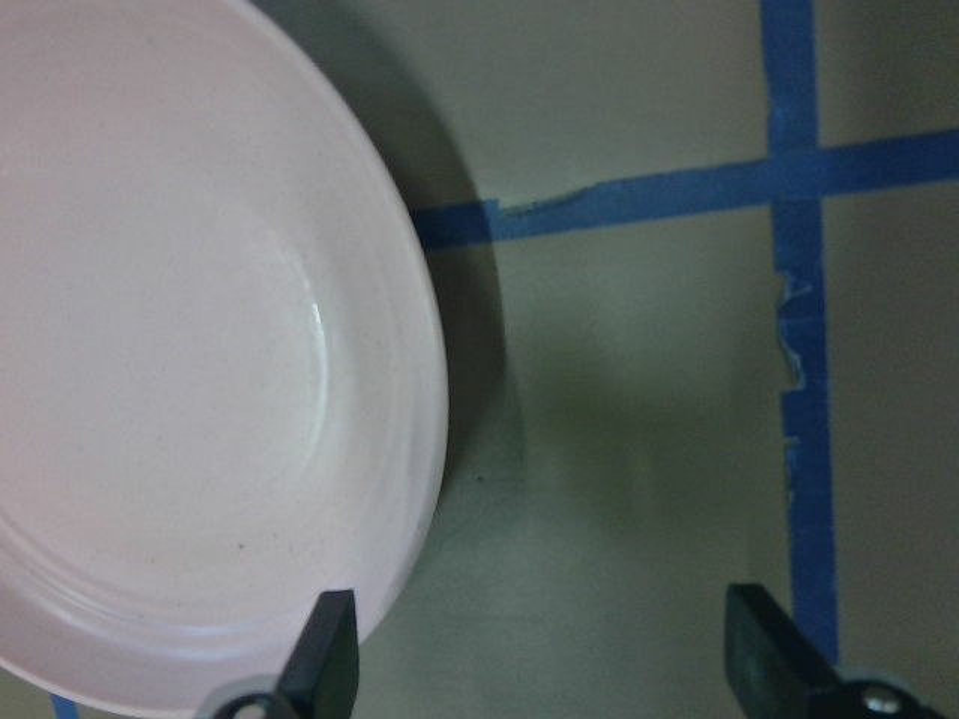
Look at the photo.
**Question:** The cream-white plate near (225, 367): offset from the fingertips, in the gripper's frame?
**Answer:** left by 8.2 centimeters, up by 5.3 centimeters and forward by 3.3 centimeters

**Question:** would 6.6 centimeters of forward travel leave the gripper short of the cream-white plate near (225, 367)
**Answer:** no

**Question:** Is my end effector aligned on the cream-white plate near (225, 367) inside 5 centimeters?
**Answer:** no

